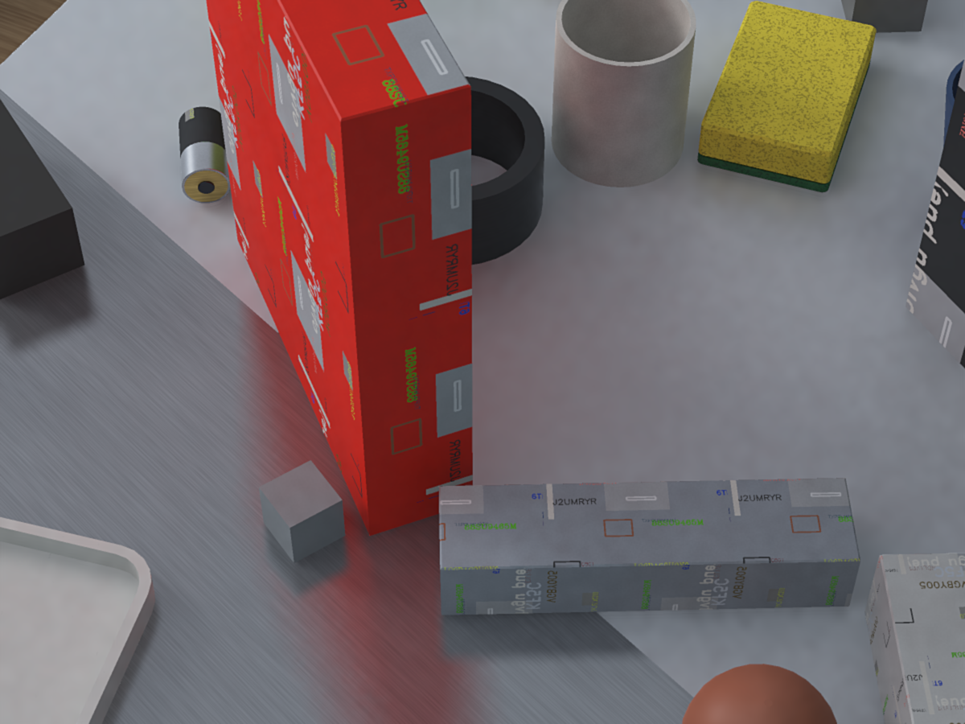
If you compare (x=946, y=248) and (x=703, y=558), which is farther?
(x=946, y=248)

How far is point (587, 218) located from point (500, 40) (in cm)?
15.3

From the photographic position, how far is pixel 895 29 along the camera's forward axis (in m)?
1.188

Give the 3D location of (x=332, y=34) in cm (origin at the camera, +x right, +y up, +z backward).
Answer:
(-5.8, 12.7, -78.3)

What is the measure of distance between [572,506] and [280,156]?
0.674 ft

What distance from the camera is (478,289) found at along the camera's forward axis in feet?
3.465

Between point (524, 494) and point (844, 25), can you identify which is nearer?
point (524, 494)

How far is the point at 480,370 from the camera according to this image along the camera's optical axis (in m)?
1.020

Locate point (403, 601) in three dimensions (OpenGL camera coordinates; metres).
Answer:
(-0.036, -0.110, -0.929)

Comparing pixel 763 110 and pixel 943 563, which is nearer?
pixel 943 563

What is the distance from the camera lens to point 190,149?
1090 millimetres

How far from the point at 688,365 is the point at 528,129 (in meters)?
0.154

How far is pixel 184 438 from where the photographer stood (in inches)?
39.02

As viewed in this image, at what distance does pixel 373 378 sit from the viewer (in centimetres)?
86.8

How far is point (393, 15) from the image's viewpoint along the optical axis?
0.790 metres

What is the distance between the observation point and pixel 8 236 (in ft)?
3.360

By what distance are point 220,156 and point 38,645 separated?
0.999 ft
